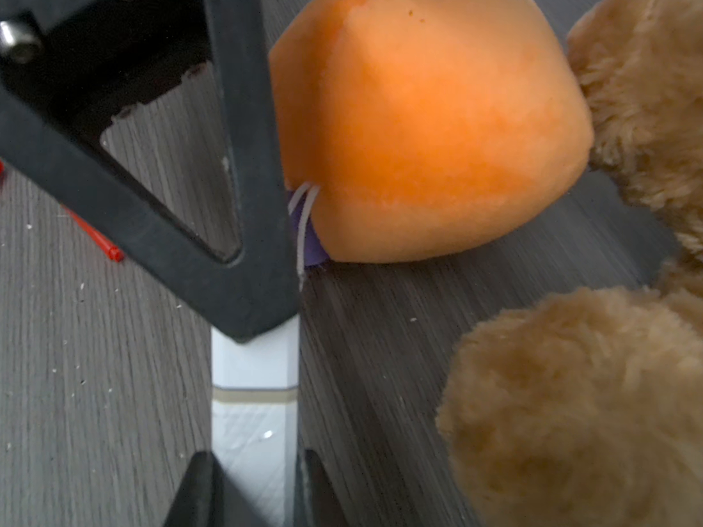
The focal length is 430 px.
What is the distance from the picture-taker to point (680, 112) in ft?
0.51

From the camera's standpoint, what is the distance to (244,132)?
74 millimetres

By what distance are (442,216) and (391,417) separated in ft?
0.24

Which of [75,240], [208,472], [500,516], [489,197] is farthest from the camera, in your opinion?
[75,240]

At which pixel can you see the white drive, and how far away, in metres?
(251, 396), 0.088 metres

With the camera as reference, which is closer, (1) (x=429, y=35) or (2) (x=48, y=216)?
(1) (x=429, y=35)

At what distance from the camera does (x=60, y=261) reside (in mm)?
156

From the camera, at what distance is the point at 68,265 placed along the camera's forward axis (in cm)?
15.6

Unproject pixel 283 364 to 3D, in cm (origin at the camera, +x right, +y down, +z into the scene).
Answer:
(-1.5, 1.9, 9.0)

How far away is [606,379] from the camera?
11.3 centimetres

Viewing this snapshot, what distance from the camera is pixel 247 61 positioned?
0.233ft

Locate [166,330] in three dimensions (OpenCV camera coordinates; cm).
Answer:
(-7.1, 2.4, 15.7)

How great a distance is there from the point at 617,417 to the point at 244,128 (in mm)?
97

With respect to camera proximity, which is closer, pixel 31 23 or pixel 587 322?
pixel 31 23

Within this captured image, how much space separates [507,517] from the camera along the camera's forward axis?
11.1 centimetres

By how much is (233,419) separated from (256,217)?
0.04 m

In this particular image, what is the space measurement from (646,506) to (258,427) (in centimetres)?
7.9

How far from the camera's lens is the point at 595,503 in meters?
0.10
